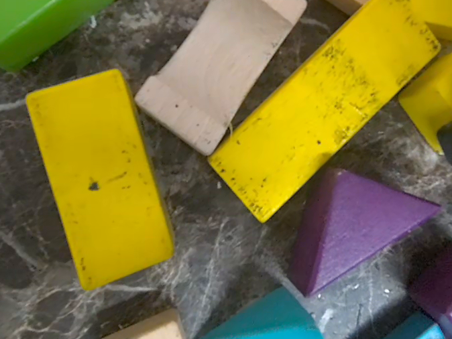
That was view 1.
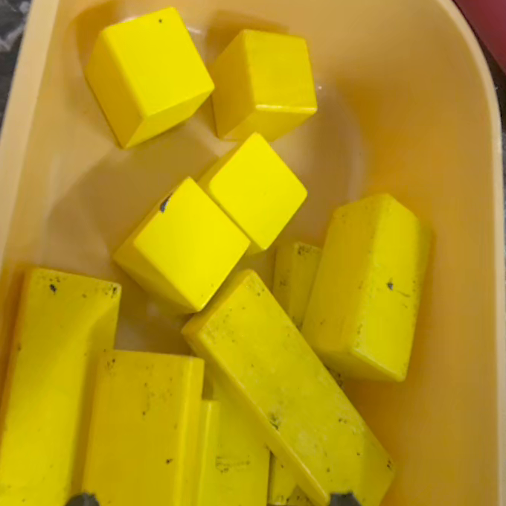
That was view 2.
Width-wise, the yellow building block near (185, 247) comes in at 1.4 inches.
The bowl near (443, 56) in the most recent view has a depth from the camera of 7.6 inches.
